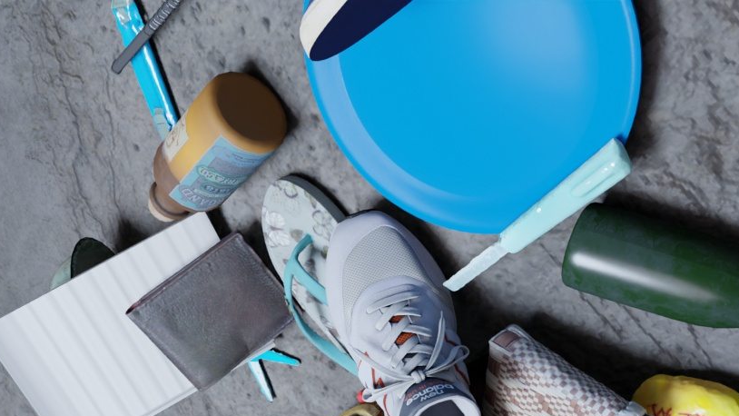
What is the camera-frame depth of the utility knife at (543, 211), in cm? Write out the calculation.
Edge pixels: (454, 291), (625, 148)
Physical size parallel to the image plane ≈ 14.1 cm
Size in pixels = √((625 - 454)² + (291 - 148)²) = 223 px
Focal length ≈ 830 px
Distance from the camera = focal length × physical size / size in pixels = 830 × 14.1 / 223 = 52.5 cm
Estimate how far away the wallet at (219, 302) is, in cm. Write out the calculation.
Edge pixels: (160, 351), (270, 271)
Physical size parallel to the image plane ≈ 11.8 cm
Size in pixels = √((270 - 160)² + (351 - 271)²) = 136 px
Distance from the camera = focal length × physical size / size in pixels = 830 × 11.8 / 136 = 72.0 cm
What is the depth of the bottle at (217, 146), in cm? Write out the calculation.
Edge pixels: (269, 87), (150, 212)
Physical size parallel to the image plane ≈ 13.7 cm
Size in pixels = √((269 - 150)² + (212 - 87)²) = 173 px
Distance from the camera = focal length × physical size / size in pixels = 830 × 13.7 / 173 = 65.7 cm
